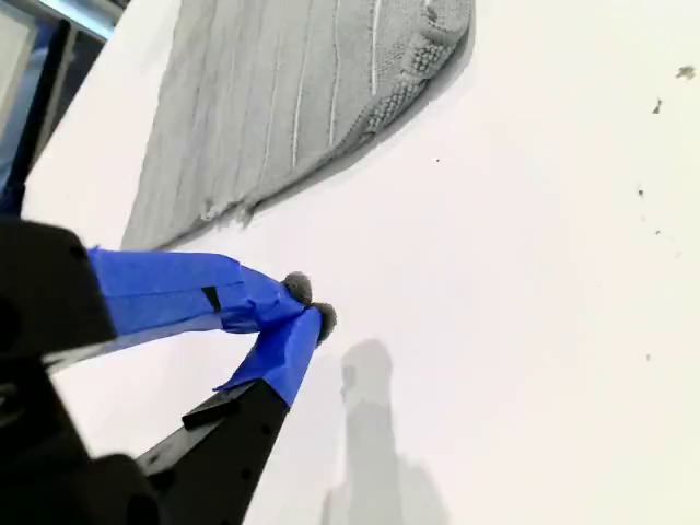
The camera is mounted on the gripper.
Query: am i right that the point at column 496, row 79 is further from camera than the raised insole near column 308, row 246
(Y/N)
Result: raised insole not found
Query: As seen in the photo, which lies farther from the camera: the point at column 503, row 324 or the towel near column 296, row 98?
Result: the towel near column 296, row 98
